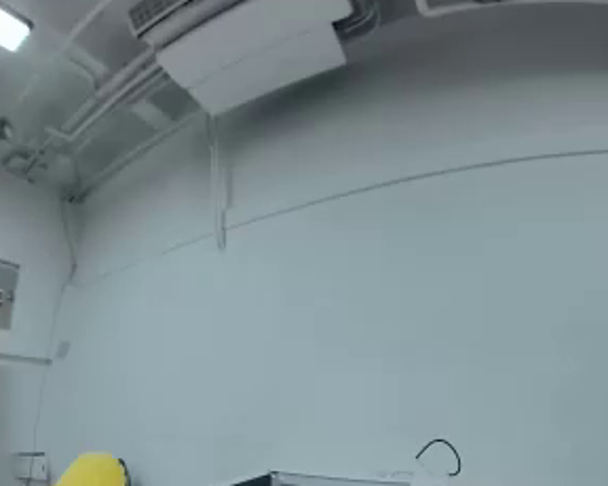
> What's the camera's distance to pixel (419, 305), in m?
1.17 meters.
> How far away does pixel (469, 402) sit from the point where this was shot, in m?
0.94 meters.
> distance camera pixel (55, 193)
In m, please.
2.48 meters.
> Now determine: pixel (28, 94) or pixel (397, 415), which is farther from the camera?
Pixel (28, 94).
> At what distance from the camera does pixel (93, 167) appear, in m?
2.49 meters.
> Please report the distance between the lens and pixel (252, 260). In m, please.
1.58 meters.
